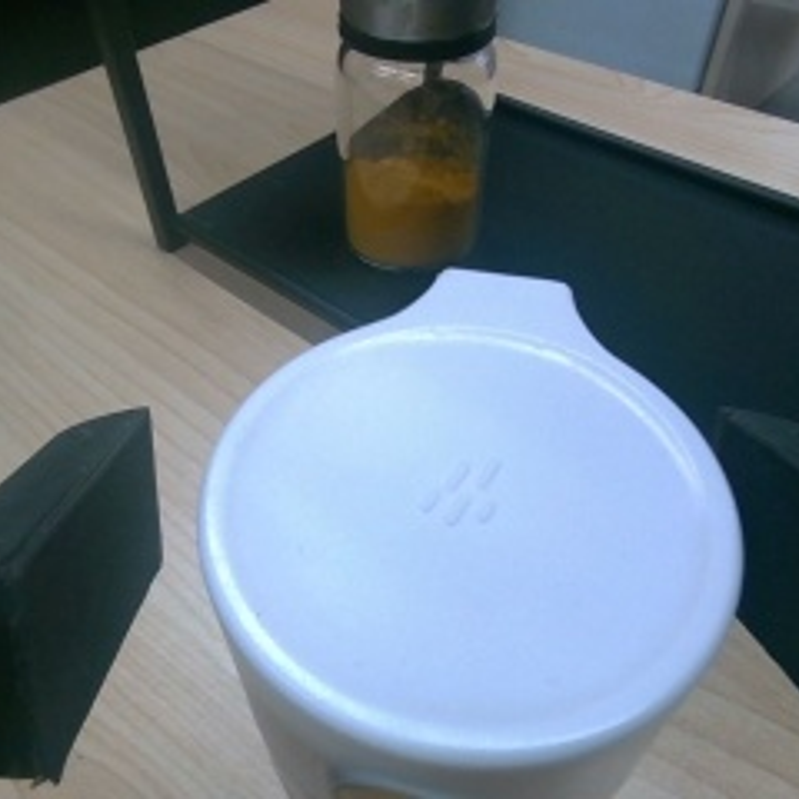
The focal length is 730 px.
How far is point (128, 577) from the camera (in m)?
0.09
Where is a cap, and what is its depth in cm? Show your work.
Pixel: (471, 531)
Edges: (201, 534), (740, 534)
Span in the image = 740 - 201 = 539 px
Actual span: about 5.9 cm
Depth = focal length * actual span / span in the image = 730 * 5.9 / 539 = 8.0 cm
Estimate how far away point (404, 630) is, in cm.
7.1
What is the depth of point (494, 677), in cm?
6.8
